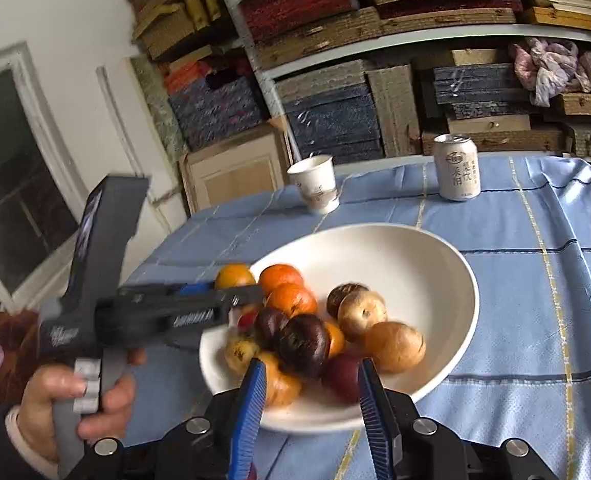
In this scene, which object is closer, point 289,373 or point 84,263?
point 84,263

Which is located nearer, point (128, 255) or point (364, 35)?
point (364, 35)

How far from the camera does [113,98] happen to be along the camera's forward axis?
127.5 cm

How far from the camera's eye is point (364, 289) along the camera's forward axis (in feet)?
0.889

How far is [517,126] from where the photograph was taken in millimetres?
964

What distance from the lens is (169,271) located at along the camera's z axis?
0.531 meters

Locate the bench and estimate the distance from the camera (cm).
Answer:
(567, 297), 20.4 cm

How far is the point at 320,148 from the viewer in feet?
4.587

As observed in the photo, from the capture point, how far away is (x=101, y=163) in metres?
1.263

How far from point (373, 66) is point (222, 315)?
1332mm

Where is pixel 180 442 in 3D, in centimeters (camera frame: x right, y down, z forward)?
(-3.1, 5.2, 6.6)

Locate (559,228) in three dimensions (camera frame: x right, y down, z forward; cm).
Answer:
(30.8, -2.8, 27.7)

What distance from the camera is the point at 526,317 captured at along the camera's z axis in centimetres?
21.0

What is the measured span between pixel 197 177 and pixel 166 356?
135.8 centimetres

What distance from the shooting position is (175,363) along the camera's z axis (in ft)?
1.048

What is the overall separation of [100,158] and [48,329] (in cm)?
145.8

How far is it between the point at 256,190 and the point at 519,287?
1.302 meters
